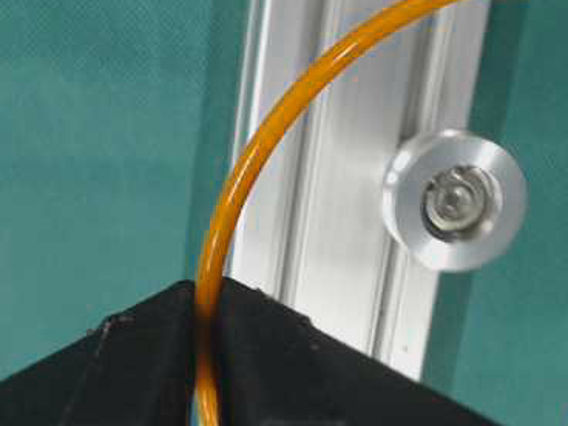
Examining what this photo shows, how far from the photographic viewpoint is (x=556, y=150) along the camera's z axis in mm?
324

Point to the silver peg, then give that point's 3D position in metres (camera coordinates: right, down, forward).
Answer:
(456, 201), at (0.042, -0.003, 0.249)

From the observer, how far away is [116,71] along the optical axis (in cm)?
29.2

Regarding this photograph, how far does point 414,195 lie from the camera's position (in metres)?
0.24

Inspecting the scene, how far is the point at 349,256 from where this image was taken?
0.953ft

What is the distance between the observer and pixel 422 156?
0.796ft

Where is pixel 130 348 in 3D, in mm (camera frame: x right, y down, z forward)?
(-17, 15, 110)

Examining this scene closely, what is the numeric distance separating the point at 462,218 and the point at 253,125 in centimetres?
6.3

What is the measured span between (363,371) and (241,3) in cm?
20.7

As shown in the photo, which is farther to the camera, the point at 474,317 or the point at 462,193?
the point at 474,317

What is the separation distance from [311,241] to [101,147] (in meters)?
0.07

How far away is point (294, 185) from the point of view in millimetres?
285

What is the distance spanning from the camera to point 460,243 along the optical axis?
24.9 cm

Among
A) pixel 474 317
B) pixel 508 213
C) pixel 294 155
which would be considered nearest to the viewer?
pixel 508 213

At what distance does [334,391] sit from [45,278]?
8.69 inches

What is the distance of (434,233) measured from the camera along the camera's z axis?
25.0 centimetres

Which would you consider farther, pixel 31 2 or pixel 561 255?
pixel 561 255

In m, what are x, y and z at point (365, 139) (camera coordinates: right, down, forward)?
(0.022, -0.020, 0.282)
